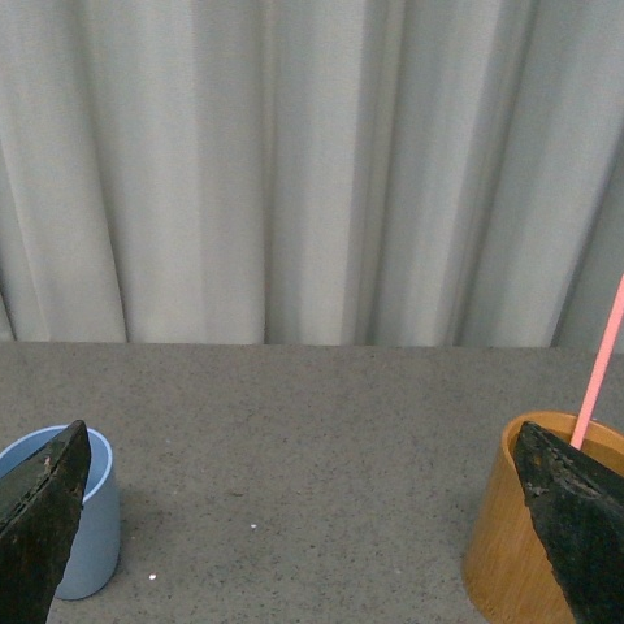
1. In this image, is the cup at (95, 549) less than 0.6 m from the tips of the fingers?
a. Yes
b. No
a. Yes
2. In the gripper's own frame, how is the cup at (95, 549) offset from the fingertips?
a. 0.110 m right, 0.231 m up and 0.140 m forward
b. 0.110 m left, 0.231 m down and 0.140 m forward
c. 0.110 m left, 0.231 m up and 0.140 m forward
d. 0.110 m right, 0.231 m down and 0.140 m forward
b. 0.110 m left, 0.231 m down and 0.140 m forward
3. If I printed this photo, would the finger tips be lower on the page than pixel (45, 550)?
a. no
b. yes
a. no
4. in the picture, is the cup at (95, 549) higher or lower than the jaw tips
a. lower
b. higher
a. lower
